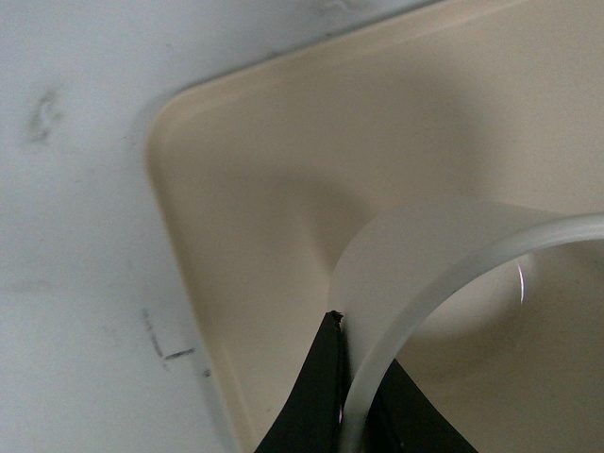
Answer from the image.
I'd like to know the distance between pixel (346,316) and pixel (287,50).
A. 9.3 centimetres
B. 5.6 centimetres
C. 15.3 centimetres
C

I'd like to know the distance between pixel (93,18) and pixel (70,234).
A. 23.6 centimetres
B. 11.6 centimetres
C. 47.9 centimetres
B

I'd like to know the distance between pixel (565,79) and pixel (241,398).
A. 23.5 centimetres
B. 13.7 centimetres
A

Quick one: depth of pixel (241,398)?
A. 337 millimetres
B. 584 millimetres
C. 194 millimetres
C

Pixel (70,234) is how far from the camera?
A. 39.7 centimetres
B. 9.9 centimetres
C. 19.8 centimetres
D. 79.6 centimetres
C

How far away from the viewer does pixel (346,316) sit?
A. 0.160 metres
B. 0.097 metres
B

